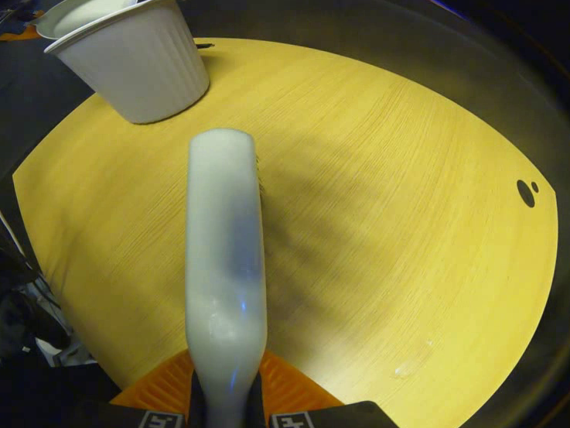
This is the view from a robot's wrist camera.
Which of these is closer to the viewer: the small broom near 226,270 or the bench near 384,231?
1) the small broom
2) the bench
1) the small broom
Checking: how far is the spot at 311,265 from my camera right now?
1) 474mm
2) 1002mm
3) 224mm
3) 224mm
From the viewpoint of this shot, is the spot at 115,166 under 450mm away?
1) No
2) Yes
2) Yes
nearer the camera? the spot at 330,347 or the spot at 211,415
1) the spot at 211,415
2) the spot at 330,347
1) the spot at 211,415
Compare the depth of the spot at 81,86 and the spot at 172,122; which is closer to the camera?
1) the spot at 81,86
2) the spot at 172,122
2) the spot at 172,122
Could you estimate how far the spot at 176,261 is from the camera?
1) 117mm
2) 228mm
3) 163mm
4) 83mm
2) 228mm
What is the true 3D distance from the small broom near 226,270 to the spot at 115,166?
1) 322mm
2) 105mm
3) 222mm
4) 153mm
1) 322mm
